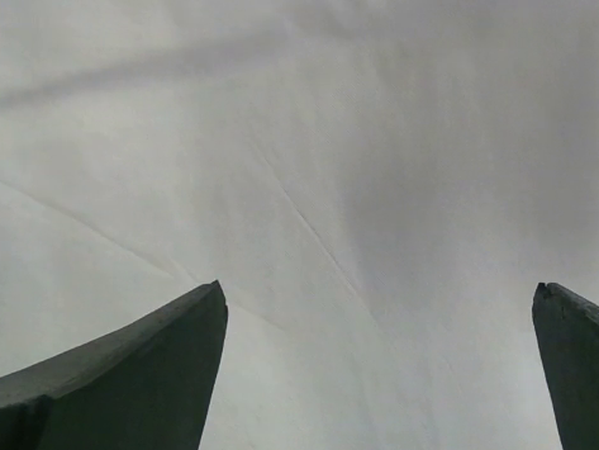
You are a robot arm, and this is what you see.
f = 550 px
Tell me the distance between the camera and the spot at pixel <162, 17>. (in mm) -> 211 mm
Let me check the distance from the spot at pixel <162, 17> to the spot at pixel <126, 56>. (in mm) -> 21 mm
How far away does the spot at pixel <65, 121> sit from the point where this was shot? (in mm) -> 234 mm
